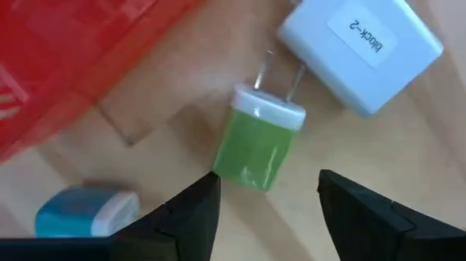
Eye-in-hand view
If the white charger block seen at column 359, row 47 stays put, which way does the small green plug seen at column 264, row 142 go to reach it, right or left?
right
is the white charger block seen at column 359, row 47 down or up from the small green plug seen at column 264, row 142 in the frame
up
